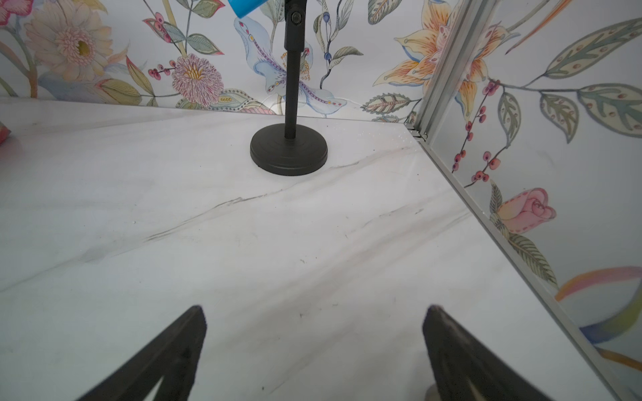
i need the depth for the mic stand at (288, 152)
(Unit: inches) around 12.1 inches
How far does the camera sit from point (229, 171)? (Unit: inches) around 11.5 inches
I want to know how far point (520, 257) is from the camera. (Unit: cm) around 30.2 centimetres
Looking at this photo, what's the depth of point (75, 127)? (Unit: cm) around 32.7 centimetres
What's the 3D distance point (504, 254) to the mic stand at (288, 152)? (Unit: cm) around 27.3 centimetres
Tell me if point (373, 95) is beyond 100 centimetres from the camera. no
